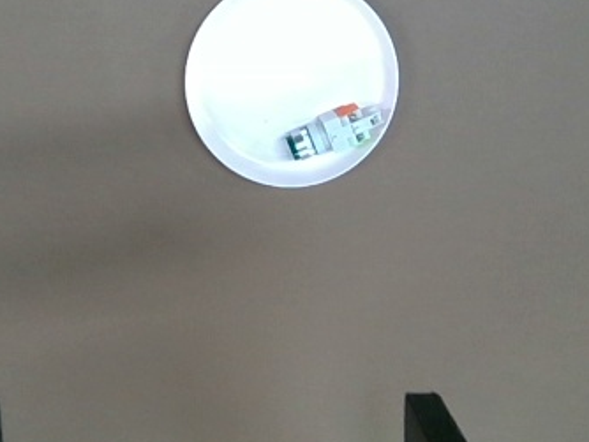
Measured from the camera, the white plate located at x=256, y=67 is 58.9 centimeters away.
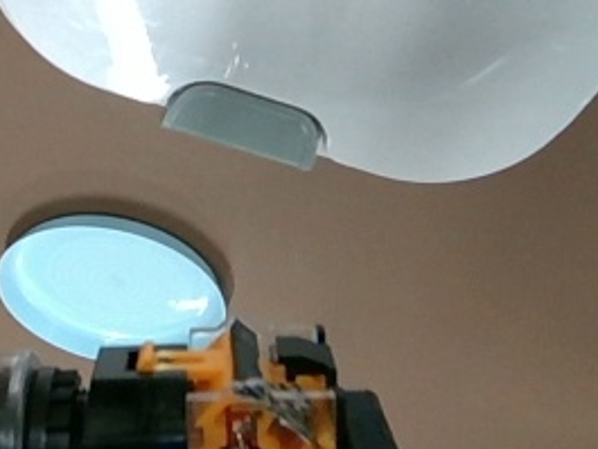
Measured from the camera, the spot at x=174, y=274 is 67.6 centimeters away.
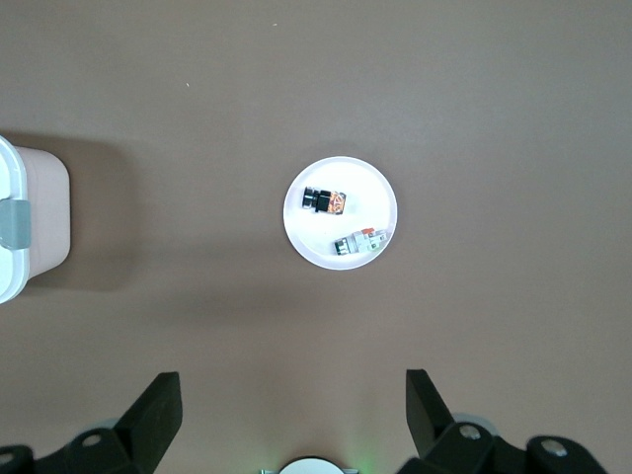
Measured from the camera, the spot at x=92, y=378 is 69.7 centimeters away.
